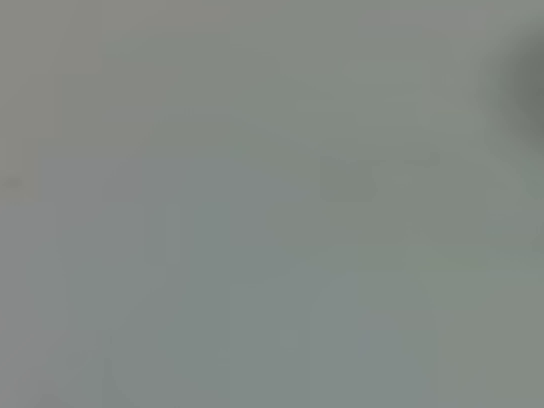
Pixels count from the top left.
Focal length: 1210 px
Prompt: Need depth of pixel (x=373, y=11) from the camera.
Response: Somewhere near 0.493 m.

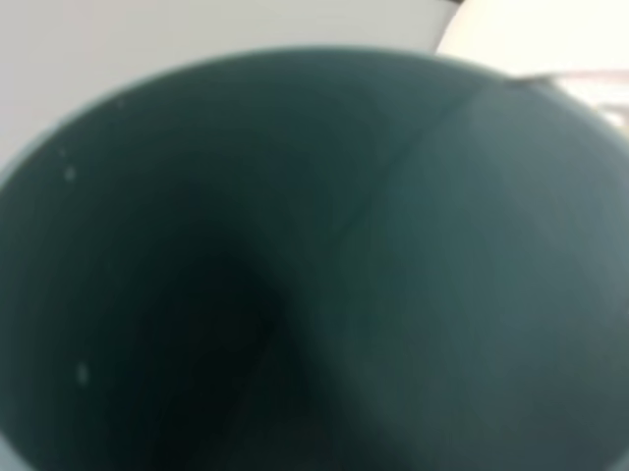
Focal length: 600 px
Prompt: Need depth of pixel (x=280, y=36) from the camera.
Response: Somewhere near 0.374 m.

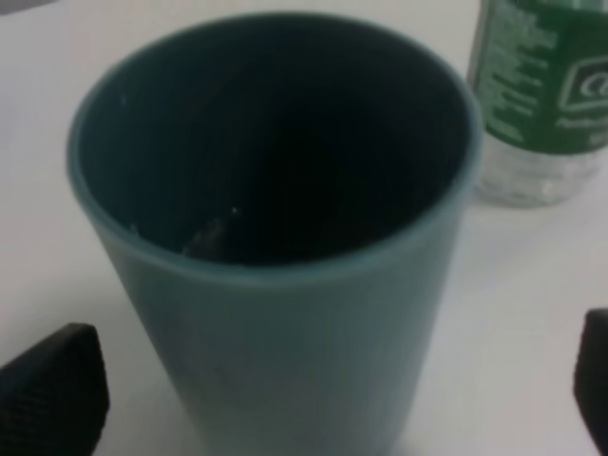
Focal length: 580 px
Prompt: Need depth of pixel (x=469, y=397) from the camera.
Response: Somewhere near 0.180 m.

